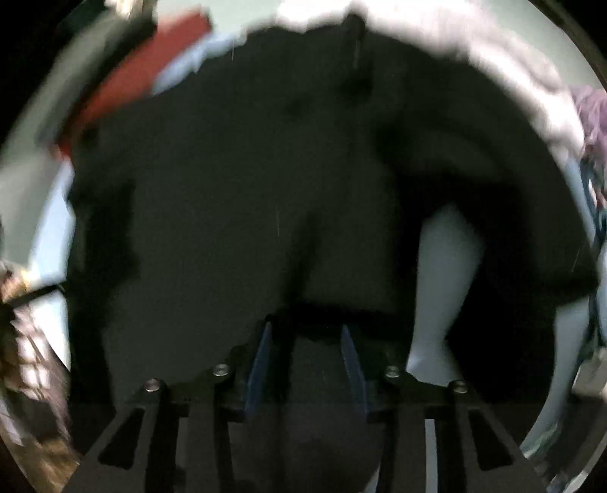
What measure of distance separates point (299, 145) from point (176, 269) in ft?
0.493

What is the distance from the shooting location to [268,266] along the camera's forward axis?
0.577ft

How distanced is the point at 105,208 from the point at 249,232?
0.206 metres

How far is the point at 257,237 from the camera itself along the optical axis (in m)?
0.178

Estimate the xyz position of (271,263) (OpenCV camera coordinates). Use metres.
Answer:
(-0.025, 0.001, 0.176)

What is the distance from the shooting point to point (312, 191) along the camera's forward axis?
0.174m

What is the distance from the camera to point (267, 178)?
0.593ft

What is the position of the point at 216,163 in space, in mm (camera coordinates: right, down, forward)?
(-80, -90, 189)

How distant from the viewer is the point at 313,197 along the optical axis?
0.571 feet

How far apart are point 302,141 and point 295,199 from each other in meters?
0.053

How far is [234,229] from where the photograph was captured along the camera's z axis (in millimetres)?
182

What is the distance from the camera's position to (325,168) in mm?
174

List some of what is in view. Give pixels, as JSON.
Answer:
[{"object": "red box", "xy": [133, 87]}]

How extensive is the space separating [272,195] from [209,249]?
0.068 m

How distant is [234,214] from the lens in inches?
7.19
